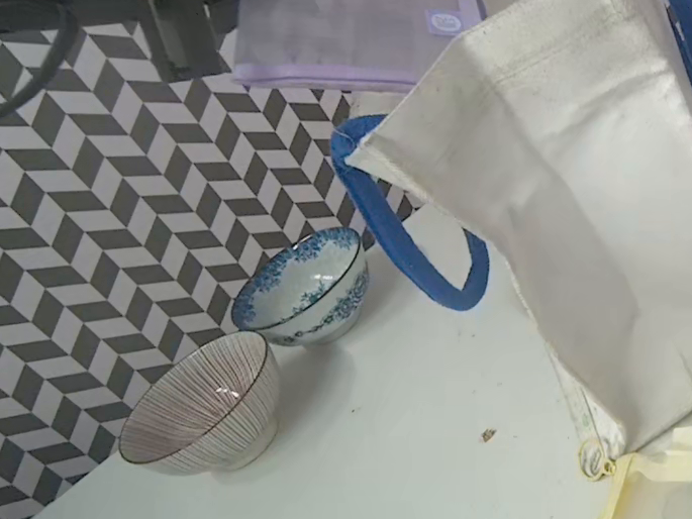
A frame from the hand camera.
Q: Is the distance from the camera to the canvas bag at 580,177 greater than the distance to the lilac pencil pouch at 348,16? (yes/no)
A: No
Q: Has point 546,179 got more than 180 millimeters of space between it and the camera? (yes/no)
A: Yes
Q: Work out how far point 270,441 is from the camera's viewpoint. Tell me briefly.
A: Somewhere near 573 millimeters.
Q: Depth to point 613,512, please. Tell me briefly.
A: I'd estimate 343 millimeters.
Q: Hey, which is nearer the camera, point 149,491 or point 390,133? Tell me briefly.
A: Point 390,133 is closest.
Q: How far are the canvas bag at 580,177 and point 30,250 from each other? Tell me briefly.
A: Around 502 millimeters.
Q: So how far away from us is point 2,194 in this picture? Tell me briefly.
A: Estimated at 666 millimeters.
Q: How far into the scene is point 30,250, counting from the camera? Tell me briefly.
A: Roughly 683 millimeters from the viewpoint.
